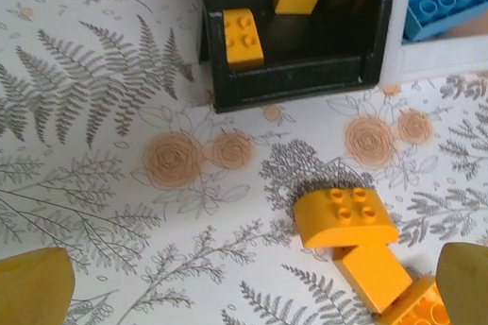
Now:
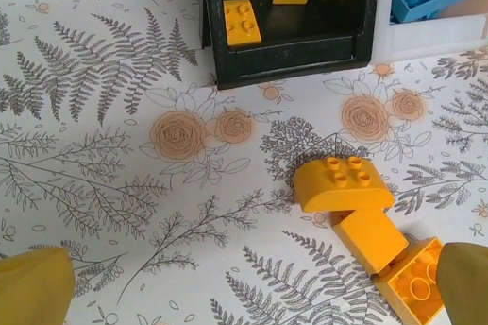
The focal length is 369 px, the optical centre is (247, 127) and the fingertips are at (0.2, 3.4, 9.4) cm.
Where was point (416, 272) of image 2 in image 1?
[420, 313]
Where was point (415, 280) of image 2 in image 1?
[418, 322]
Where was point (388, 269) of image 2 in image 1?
[391, 308]
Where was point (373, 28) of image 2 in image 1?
[383, 50]
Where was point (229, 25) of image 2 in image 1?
[229, 41]
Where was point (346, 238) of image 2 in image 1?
[348, 275]
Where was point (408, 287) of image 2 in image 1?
out of view
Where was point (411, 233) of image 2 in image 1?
[414, 266]
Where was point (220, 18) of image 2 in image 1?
[220, 41]
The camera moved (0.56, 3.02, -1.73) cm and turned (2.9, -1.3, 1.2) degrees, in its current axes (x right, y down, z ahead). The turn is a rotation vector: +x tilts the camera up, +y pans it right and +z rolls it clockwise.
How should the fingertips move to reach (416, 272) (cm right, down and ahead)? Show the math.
Match in image 1: (420, 313)
Lens distortion: small
With the camera's turn undone = (420, 313) rotated by (-2.9, 1.3, -1.2) degrees = (439, 335)
Shift in y = 335 - 272 = 63 px
Pixels from centre = 335 - 127 = 208 px
Depth = (focal length · move down - pixels from centre · move ahead) / shift = (369 · 3.02 - 208 · (-1.73)) / 63 = (1114.38 - (-359.84)) / 63 = 1474.22 / 63 = 23.4 cm
Right of the camera ≈ 10.8 cm
Down from the camera ≈ 9.3 cm
From the fingertips = (right, down, depth) - fingertips = (10.8, 9.3, 23.4) - (0.2, 3.4, 9.4) = (10.6, 5.9, 14.0) cm
Between the fingers? no
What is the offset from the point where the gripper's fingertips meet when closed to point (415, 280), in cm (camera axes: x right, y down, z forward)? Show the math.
Match in image 1: (418, 322)
Lens distortion: small
With the camera's turn undone = (418, 322) rotated by (-2.9, 1.3, -1.2) degrees = (438, 345)
Shift in y = 345 - 280 = 65 px
Pixels from centre = 345 - 127 = 218 px
Depth = (focal length · move down - pixels from centre · move ahead) / shift = (369 · 3.02 - 218 · (-1.73)) / 65 = (1114.38 - (-377.14)) / 65 = 1491.52 / 65 = 22.9 cm
Right of the camera = (x - centre x) · depth / focal length = (415 - 247) · 22.9 / 369 = 10.4 cm
Down from the camera = (y - centre y) · depth / focal length = (280 - 127) · 22.9 / 369 = 9.5 cm
From the fingertips = (right, down, depth) - fingertips = (10.4, 9.5, 22.9) - (0.2, 3.4, 9.4) = (10.2, 6.1, 13.5) cm
Between the fingers? no
